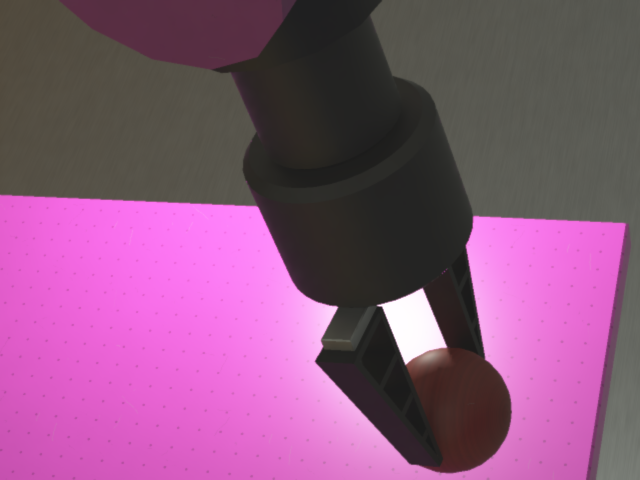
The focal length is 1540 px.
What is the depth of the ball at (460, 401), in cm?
68.2
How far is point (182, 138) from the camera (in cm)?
227.0
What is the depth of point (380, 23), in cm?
233.5
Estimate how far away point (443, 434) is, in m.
0.67
